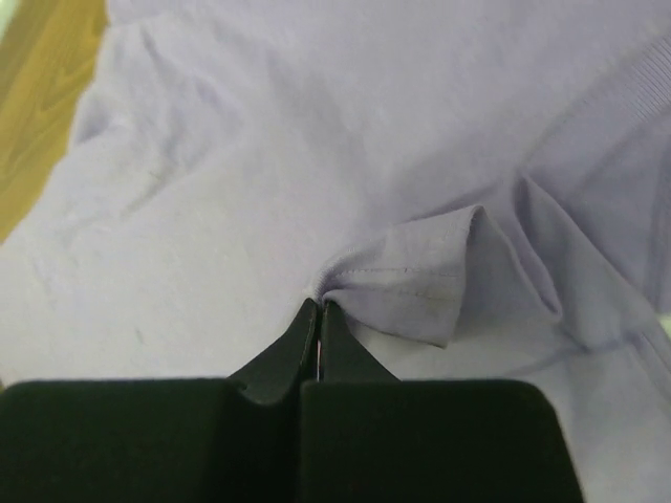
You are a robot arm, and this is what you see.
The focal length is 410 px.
Query: How far into the scene is the spot at pixel column 244, row 17, counting from the camera?
(1) 7.4 inches
(2) 3.5 inches
Result: 1
Query: How far into the scene is the spot at pixel column 486, row 345, counting from the camera?
(1) 13.6 inches
(2) 6.4 inches
Result: 2
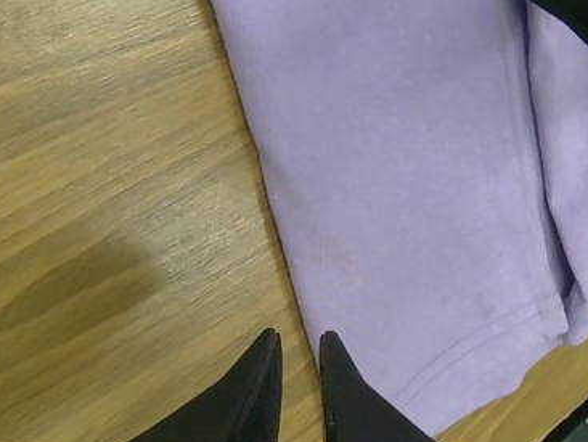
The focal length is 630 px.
Query: How far into the scene is the spot at pixel column 44, row 299, counting from the camera?
(1) 6.8 inches
(2) 14.6 inches
Result: 1
Query: How far into the scene is the spot at pixel column 110, row 190, counting from the camera?
(1) 4.3 inches
(2) 7.1 inches
(3) 2.6 inches
(4) 11.6 inches
Result: 2
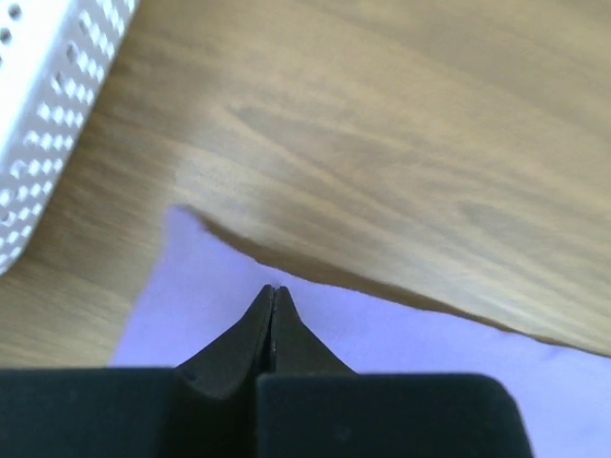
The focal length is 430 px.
Query: How far into the scene is the spot at pixel column 301, row 255, counting from the camera?
(1) 4.9 inches
(2) 8.3 inches
(3) 2.9 inches
Result: 2
Query: How far into the scene is the spot at pixel column 544, row 446, counting from the camera?
(1) 1.8 inches
(2) 19.0 inches
(3) 8.7 inches
(4) 3.9 inches
Result: 3
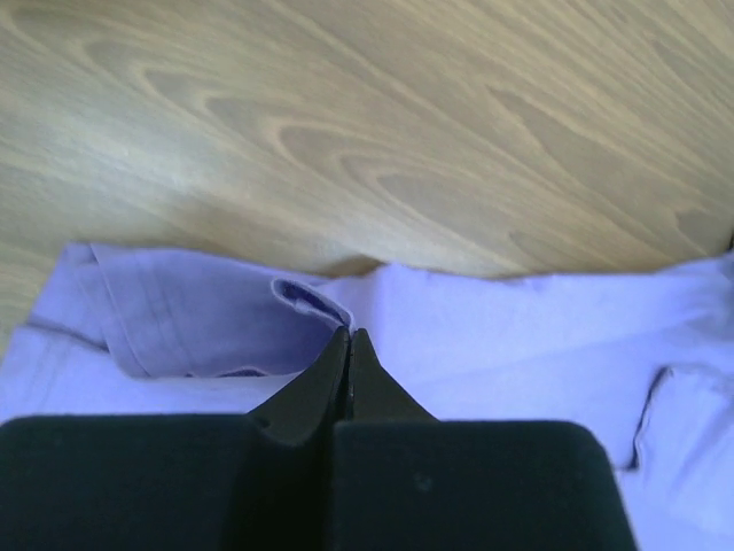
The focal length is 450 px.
Query: How far into the scene is the spot at pixel column 663, row 535, counting from the camera?
(1) 5.1 inches
(2) 25.7 inches
(3) 15.0 inches
(4) 8.7 inches
Result: 3
Query: How far into the scene is the spot at pixel column 106, row 183, counting from the camera?
(1) 18.3 inches
(2) 28.1 inches
(3) 7.8 inches
(4) 11.9 inches
Result: 3
